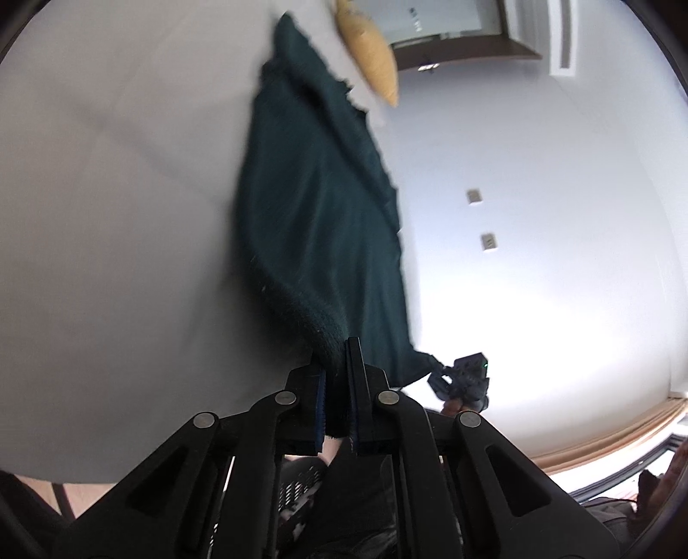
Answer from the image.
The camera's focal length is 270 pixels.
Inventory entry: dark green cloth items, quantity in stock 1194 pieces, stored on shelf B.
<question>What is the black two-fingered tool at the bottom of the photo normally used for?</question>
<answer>Grasping and moving objects</answer>
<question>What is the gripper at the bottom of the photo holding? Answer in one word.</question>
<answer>Cloth</answer>
<question>Pixel (475, 373) and the dark green garment at (314, 215): which is further from the camera?</question>
<answer>Pixel (475, 373).</answer>
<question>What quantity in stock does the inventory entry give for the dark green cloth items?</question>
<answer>The entry gives a quantity of 1194 pieces.</answer>
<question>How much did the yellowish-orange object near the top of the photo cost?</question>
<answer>Can't tell from the photo</answer>
